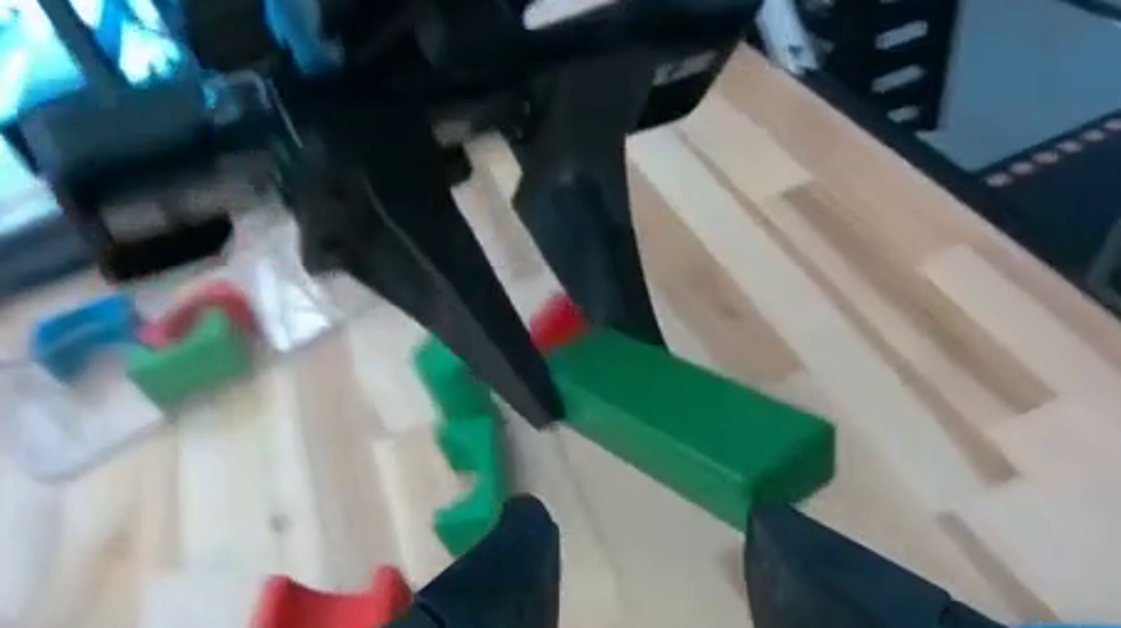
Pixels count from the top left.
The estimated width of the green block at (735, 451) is 2.7 cm.
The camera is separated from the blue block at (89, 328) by 51.3 cm.
